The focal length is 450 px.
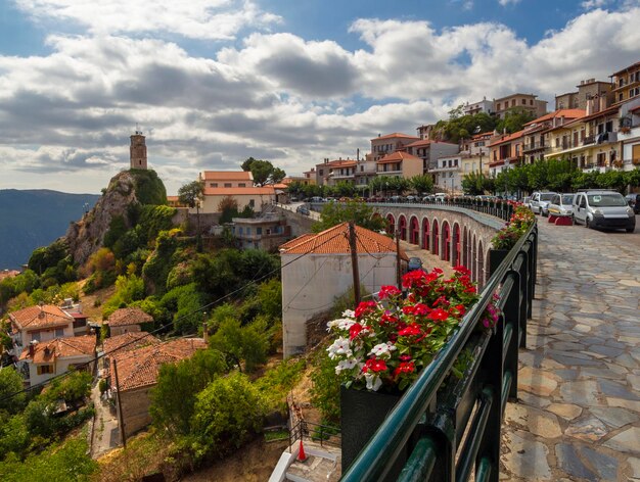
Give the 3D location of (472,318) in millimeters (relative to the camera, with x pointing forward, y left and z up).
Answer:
(1977, -676, -341)

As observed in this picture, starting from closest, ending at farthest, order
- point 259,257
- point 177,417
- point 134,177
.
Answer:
point 177,417
point 259,257
point 134,177

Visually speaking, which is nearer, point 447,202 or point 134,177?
point 447,202

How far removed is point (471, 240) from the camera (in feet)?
89.6

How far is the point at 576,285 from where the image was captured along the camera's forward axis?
26.6 ft

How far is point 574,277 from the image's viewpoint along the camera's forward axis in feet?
29.1

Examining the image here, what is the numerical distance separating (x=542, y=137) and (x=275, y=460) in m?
51.3

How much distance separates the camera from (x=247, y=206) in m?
69.8

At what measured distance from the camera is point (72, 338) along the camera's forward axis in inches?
1710

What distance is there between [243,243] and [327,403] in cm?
4672

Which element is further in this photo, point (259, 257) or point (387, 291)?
point (259, 257)

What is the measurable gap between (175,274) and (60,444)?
1079 inches

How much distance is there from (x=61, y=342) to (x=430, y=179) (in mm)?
50410

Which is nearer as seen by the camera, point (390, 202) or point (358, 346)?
point (358, 346)

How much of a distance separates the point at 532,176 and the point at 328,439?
3132 cm

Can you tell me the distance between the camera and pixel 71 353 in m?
39.7

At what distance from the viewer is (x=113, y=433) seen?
26.8 m

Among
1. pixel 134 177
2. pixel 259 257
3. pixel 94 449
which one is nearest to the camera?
pixel 94 449

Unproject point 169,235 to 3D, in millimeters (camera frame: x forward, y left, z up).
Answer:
(60125, 20293, 757)

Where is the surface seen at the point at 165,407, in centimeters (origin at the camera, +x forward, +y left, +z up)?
(2062, 715, -772)

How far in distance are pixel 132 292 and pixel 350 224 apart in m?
46.0

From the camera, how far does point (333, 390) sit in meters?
14.8

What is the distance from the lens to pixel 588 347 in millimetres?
4961
